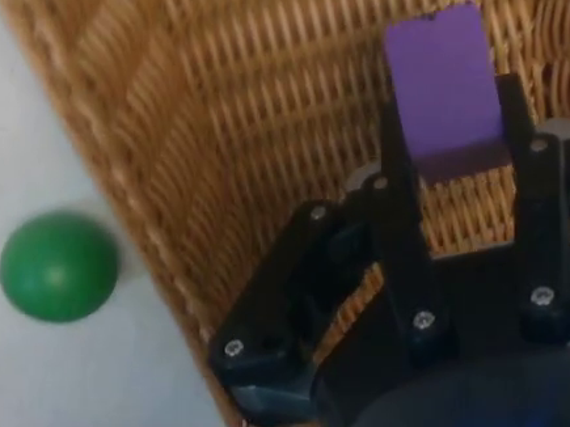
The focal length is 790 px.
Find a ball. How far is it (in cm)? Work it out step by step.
Pixel: (58, 267)
Edge pixels: (49, 321), (70, 211)
Apparent size = sqrt((70 - 49)^2 + (321 - 211)^2) = 112 px
Physical size ≈ 4.5 cm
Distance = focal length * physical size / apparent size = 790 * 4.5 / 112 = 31.7 cm
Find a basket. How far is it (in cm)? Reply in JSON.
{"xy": [249, 85], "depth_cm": 29.6}
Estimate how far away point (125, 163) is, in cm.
25.0
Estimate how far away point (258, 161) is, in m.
0.312
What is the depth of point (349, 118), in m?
0.305
